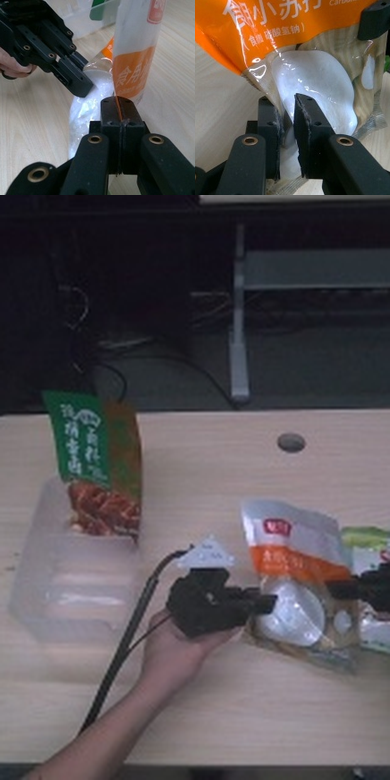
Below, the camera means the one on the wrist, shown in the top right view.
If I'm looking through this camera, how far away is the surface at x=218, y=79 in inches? The surface at x=218, y=79 sits about 7 inches away.
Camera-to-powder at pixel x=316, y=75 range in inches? The depth is 5 inches.
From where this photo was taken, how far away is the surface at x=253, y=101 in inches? It's roughly 7 inches from the lens.
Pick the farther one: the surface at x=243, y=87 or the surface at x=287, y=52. The surface at x=243, y=87 is more distant.
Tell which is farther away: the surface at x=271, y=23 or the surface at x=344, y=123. That would be the surface at x=344, y=123.
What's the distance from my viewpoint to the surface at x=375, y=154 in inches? Its depth is about 8 inches.
